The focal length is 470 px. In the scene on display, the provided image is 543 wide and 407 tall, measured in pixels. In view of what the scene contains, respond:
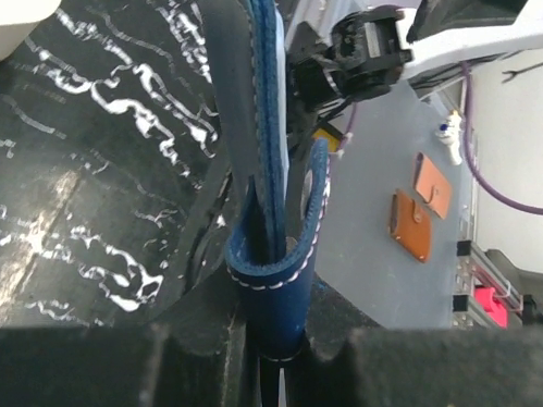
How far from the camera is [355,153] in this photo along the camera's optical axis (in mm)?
671

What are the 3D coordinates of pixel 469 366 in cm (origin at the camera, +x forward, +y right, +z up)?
(3.2, 1.4, -1.1)

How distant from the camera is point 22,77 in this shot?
1.163 feet

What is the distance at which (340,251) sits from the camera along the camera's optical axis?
604 mm

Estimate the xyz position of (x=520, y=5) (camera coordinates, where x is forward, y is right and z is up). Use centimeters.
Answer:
(19.1, 10.4, 8.3)

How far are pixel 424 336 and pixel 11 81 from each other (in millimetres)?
390

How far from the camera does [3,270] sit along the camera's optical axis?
324mm

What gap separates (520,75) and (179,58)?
128.92 inches

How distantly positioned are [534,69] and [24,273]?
136.66 inches

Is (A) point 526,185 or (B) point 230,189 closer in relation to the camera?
(B) point 230,189

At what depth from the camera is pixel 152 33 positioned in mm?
451

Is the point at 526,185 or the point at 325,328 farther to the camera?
the point at 526,185

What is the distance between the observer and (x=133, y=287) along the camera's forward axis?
0.39 meters

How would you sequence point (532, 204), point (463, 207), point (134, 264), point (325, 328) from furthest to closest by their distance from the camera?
point (532, 204)
point (463, 207)
point (134, 264)
point (325, 328)

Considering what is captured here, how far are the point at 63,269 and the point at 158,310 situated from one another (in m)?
0.09

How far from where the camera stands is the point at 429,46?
485mm

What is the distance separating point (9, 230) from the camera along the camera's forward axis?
332 millimetres

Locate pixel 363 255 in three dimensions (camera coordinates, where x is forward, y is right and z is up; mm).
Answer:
(645, 127, -70)

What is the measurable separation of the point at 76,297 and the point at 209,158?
187mm

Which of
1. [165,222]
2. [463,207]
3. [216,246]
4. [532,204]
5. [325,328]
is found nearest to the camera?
[325,328]

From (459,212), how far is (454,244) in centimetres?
7.6

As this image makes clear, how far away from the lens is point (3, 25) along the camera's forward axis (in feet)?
0.91

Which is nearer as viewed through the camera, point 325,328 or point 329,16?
point 325,328
